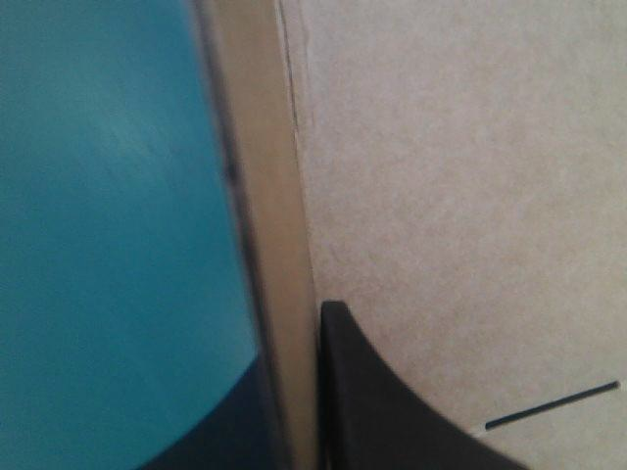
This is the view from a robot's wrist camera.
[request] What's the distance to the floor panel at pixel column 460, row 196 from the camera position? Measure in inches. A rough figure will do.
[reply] roughly 10 inches
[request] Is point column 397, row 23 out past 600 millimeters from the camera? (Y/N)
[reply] N
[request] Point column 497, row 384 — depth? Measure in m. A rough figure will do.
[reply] roughly 0.25 meters
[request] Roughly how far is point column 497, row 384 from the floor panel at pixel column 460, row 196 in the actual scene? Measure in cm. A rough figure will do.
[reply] roughly 10 centimeters
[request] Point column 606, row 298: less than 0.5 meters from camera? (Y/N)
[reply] Y
